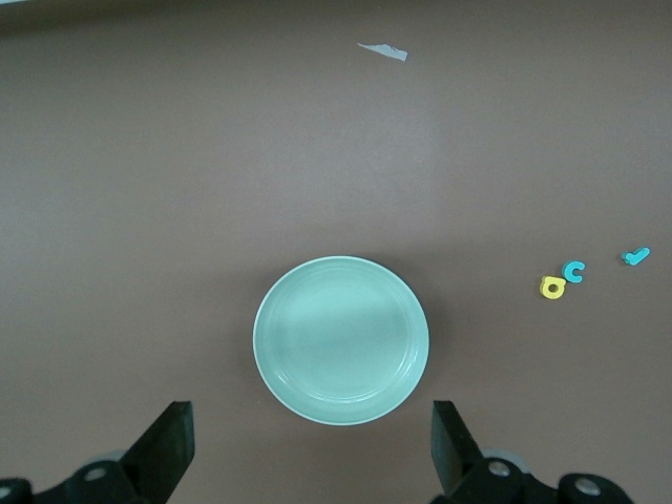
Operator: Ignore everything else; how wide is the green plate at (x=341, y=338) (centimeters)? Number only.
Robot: 19.6
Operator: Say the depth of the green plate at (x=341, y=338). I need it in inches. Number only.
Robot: 18.8
